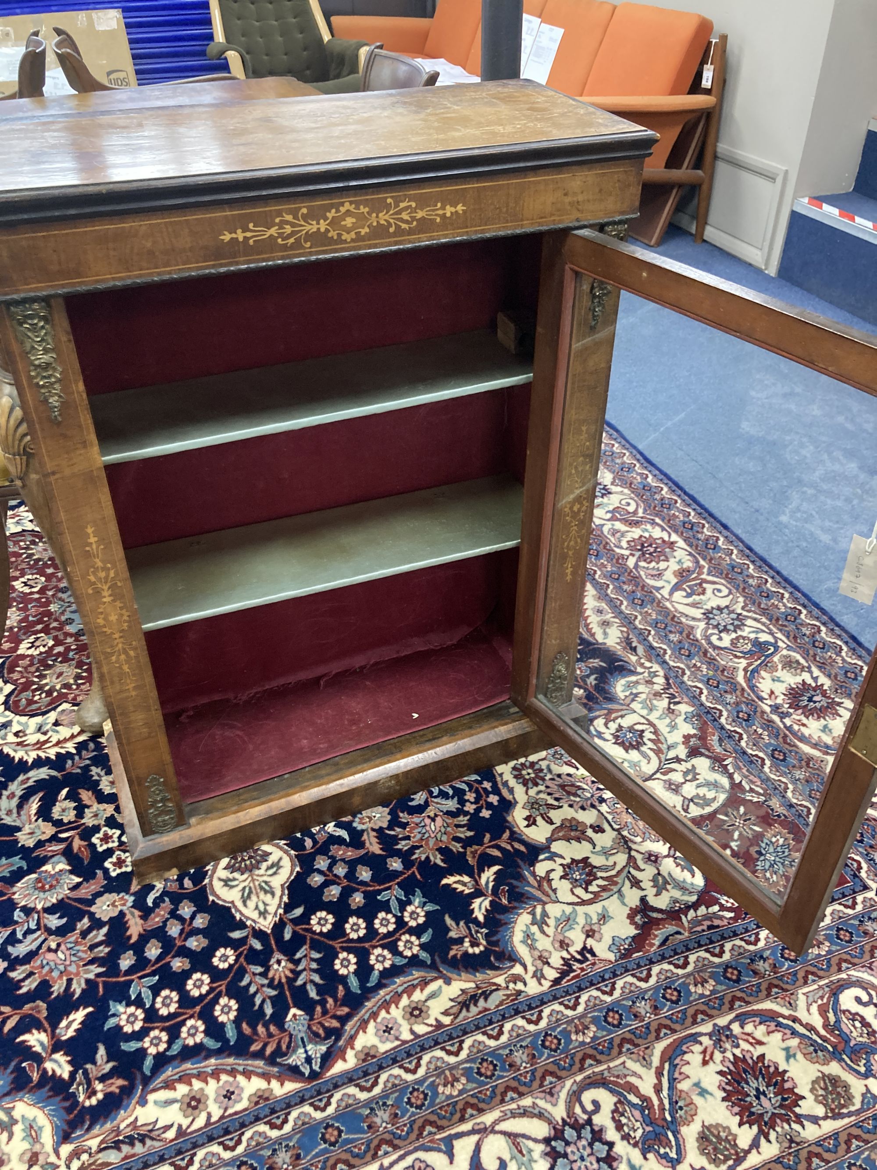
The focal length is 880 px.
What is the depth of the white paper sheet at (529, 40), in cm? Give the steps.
Endpoints: (525, 13), (522, 76)
Physical size ≈ 40.0 cm
Apparent size = √((525 − 522)² + (76 − 13)²) = 63 px
Depth = focal length × physical size / apparent size = 880 × 40.0 / 63 = 558.7 cm
